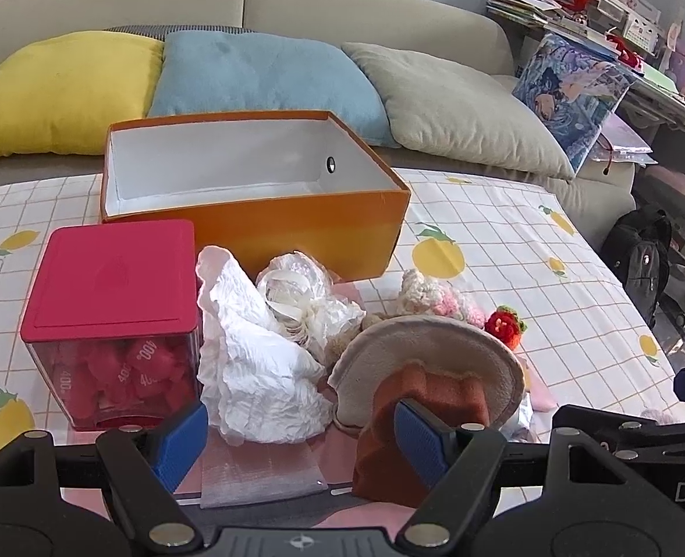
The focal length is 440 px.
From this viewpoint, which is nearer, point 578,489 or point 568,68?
point 578,489

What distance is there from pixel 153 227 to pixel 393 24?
124.3 centimetres

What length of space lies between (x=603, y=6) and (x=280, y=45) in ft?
4.612

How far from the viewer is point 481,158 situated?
2.524ft

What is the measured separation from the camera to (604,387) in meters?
0.428

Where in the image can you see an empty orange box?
(253, 190)

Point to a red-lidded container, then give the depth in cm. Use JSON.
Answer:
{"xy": [110, 277], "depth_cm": 25.7}

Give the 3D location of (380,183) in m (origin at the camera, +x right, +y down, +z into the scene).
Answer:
(0.043, -0.105, 0.471)

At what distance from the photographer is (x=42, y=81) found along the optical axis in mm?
547

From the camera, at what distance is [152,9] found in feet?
3.241

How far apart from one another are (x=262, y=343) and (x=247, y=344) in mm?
29

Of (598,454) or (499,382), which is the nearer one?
(598,454)

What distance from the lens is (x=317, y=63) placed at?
74.0 centimetres

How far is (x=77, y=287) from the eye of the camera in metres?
0.245

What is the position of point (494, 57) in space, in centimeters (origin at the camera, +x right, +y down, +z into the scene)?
(56.2, -79.3, 135.2)

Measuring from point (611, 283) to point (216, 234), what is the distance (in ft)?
1.981

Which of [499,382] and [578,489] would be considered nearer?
[578,489]

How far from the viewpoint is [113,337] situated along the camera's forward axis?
226 mm

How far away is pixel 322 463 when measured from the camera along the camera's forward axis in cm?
31.0
